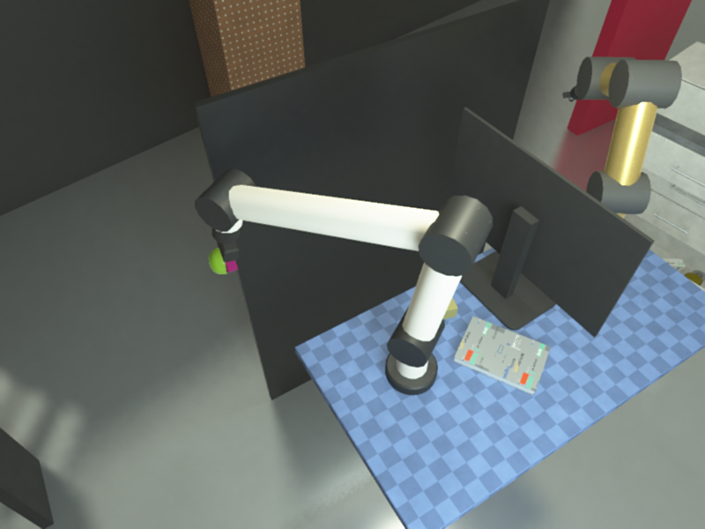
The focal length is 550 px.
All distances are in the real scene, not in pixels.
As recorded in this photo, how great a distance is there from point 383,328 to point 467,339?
0.669ft

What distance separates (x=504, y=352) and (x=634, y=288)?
16.97 inches

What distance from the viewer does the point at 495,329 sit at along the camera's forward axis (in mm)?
1327

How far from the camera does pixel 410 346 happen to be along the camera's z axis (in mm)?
1097

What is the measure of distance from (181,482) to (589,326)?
4.923ft

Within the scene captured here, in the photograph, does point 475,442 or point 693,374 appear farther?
point 693,374

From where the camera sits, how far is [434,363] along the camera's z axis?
1247 millimetres

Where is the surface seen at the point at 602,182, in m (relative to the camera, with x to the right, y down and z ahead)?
(0.626, -0.204, 1.367)

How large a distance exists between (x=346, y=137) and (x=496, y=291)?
0.559m

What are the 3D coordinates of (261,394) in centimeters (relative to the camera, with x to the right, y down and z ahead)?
(-36.3, 51.7, 216.9)

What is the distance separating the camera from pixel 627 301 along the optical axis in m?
1.401

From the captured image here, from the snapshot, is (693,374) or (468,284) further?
(693,374)

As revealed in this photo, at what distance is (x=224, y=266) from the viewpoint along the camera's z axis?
1305mm

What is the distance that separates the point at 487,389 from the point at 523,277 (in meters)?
0.350

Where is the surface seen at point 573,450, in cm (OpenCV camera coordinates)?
(81.6, 68.6, 201.6)

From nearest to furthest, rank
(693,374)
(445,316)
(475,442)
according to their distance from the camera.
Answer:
(475,442), (445,316), (693,374)

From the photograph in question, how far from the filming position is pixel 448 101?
5.051 ft

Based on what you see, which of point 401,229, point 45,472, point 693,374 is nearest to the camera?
point 401,229

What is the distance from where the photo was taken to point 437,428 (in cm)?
118.2

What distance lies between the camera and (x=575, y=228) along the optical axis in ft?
3.679

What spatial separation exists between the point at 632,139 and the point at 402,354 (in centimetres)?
77.0

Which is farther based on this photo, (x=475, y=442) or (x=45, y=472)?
(x=45, y=472)

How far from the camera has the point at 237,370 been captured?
2239 mm
